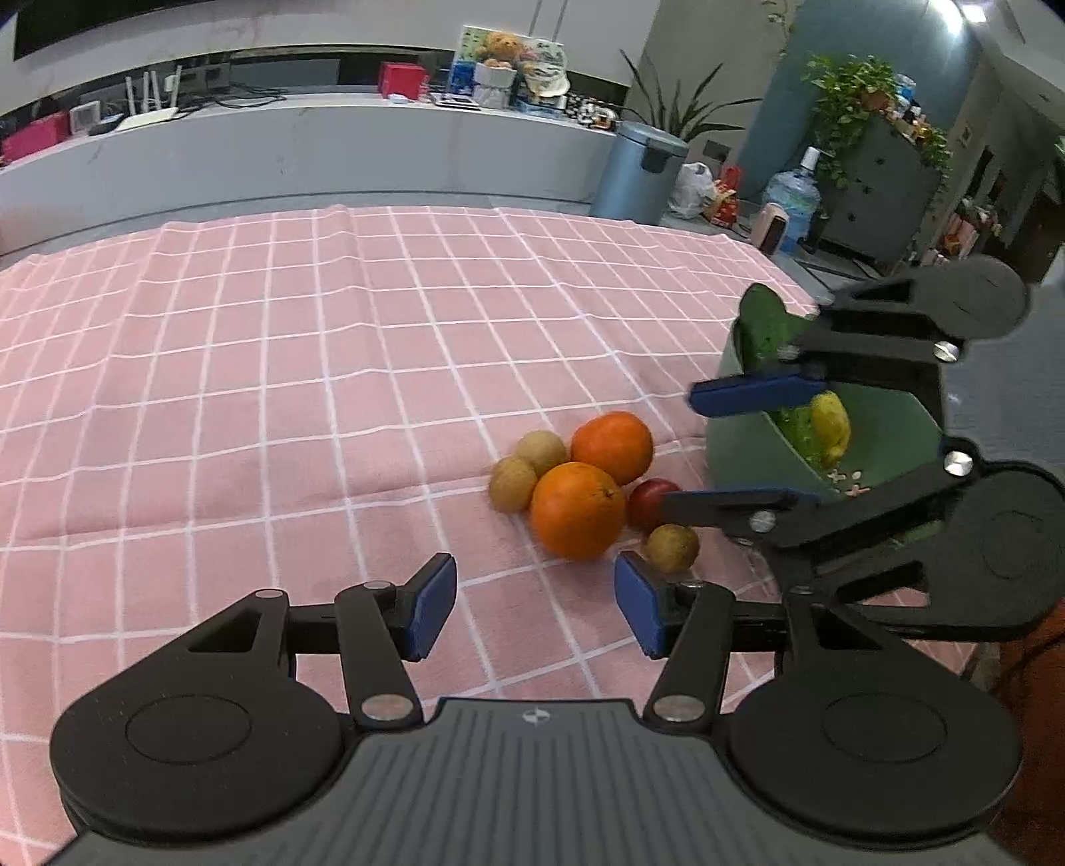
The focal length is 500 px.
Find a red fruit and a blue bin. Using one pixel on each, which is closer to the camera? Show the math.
Red fruit: pixel (645, 500), depth ≈ 23.7 cm
Blue bin: pixel (645, 160), depth ≈ 134.0 cm
Compare the depths: 23.7 < 134.0
Answer: red fruit
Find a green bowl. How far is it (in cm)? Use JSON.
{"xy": [892, 431], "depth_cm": 29.6}
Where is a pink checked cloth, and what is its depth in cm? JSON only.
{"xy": [234, 407], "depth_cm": 23.3}
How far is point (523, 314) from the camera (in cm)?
35.6
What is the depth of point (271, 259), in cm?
33.5
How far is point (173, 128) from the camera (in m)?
0.940
